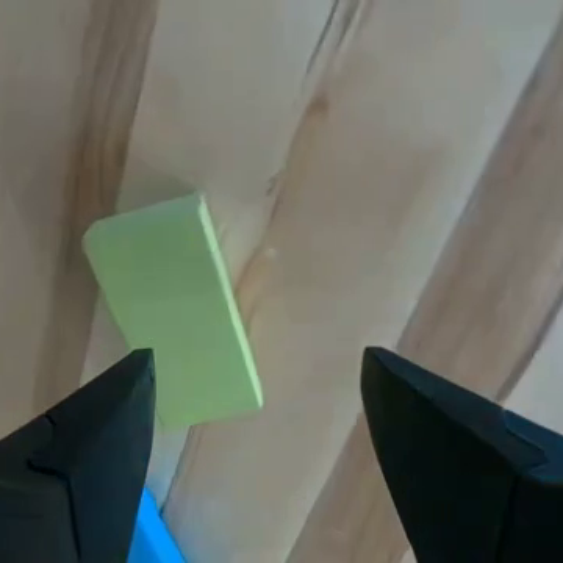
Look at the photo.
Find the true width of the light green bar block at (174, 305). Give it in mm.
around 29 millimetres
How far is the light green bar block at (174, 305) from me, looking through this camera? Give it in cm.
around 12.4 centimetres
